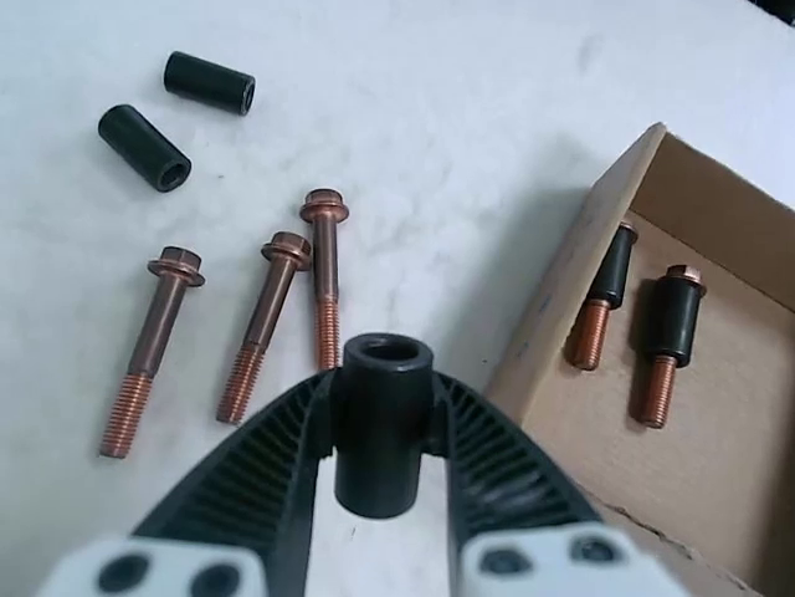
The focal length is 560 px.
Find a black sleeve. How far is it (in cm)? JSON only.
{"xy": [383, 458], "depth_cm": 12.1}
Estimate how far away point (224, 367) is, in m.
0.212
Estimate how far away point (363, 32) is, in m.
0.283
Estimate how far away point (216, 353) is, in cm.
21.3
